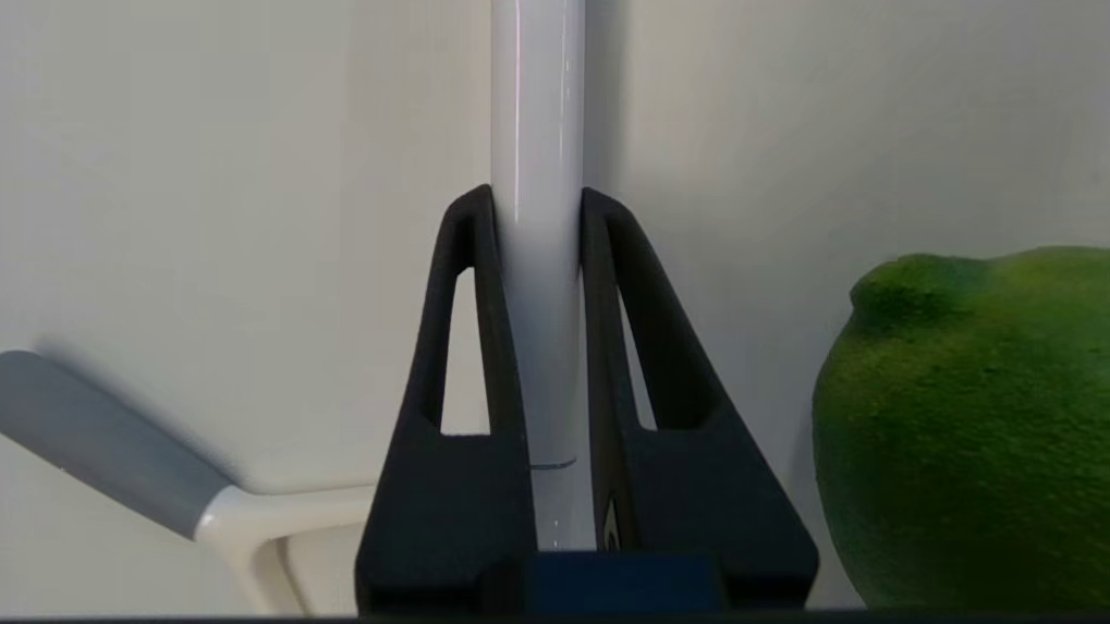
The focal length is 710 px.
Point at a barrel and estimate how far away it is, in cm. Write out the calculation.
Location: (538, 171)
Endpoints: (494, 195), (580, 194)
Span in the image = sqrt((580 - 494)^2 + (195 - 194)^2) = 86 px
Physical span: about 1.5 cm
Depth = focal length * physical span / span in the image = 710 * 1.5 / 86 = 12.4 cm
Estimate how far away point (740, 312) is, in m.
0.144
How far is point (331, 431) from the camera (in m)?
0.190
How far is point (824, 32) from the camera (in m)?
0.131
